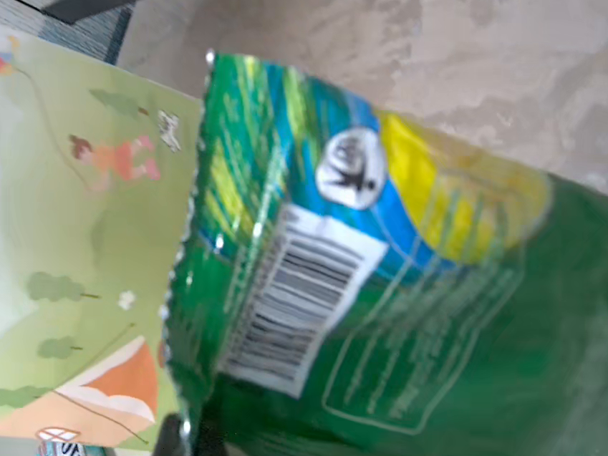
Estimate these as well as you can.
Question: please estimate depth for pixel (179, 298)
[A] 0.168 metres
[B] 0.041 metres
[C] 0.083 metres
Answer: C

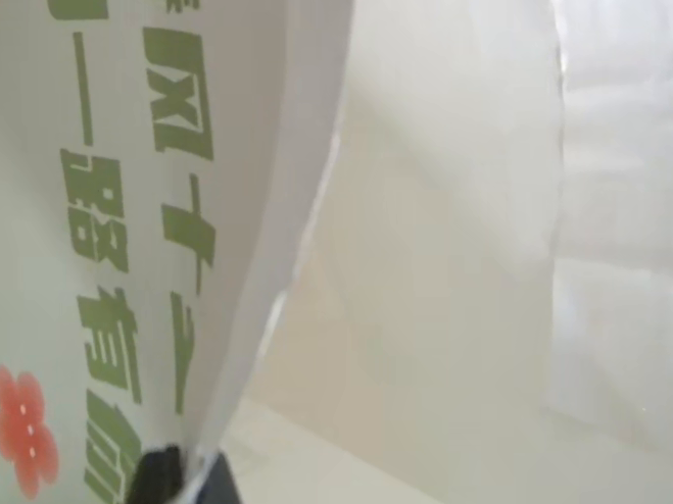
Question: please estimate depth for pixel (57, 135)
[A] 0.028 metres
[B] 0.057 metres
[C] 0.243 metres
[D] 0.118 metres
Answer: D

